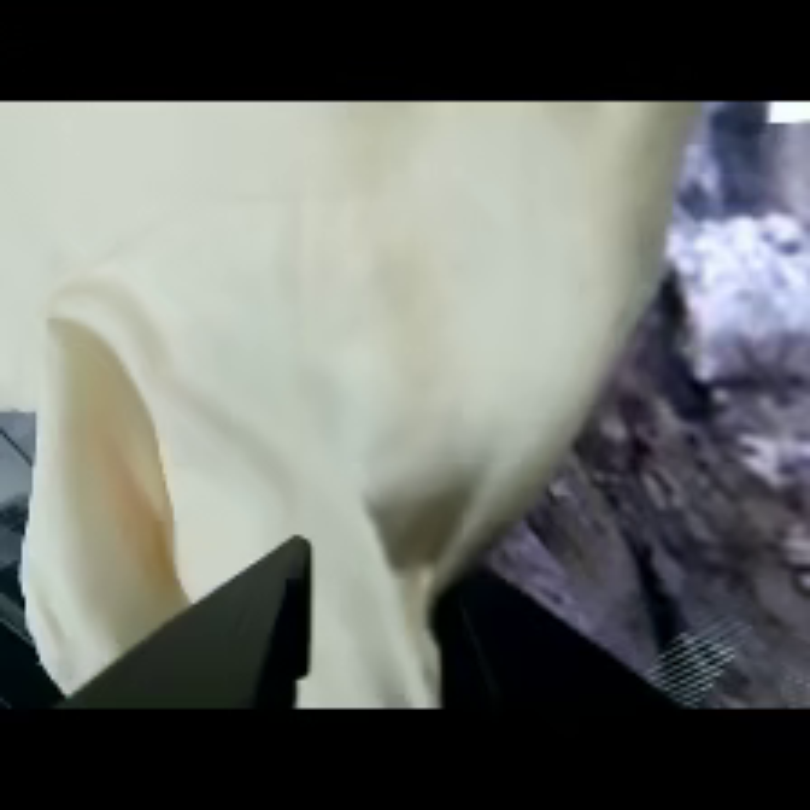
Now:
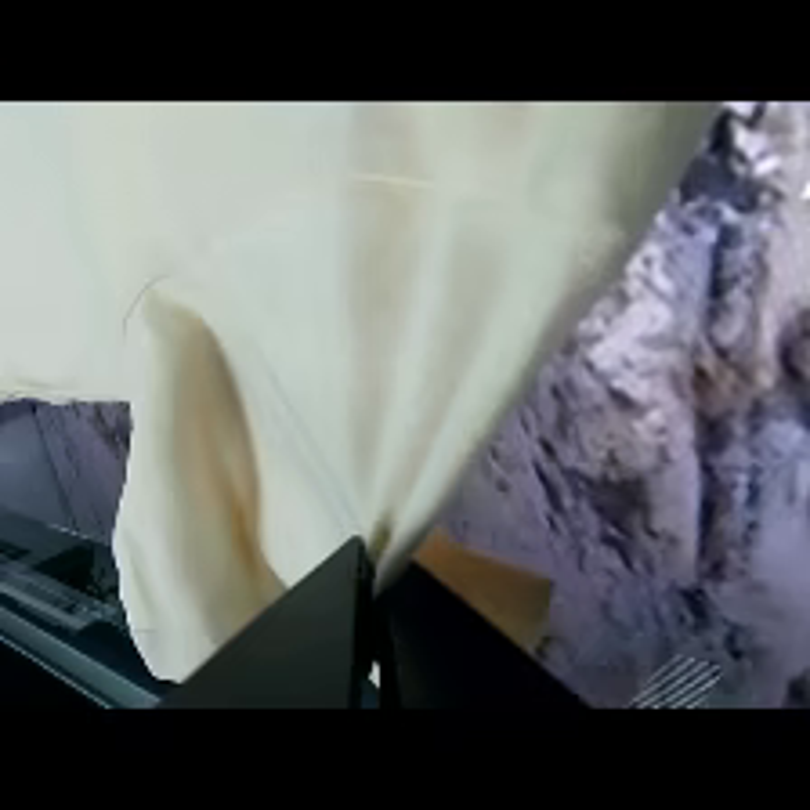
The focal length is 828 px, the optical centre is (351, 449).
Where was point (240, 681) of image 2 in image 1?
on the gripper
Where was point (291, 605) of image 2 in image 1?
on the gripper
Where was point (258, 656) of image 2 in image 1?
on the gripper
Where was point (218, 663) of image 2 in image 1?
on the gripper
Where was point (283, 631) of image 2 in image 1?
on the gripper
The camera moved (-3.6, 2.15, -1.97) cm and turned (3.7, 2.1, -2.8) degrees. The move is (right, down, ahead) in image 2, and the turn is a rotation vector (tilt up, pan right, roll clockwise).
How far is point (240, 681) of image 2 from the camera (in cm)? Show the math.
Same point in image 1: it moves with the camera, so can't triangulate
Estimated depth ~ 11.1 cm
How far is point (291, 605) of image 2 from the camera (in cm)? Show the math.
Same point in image 1: it moves with the camera, so can't triangulate
Estimated depth ~ 13.4 cm
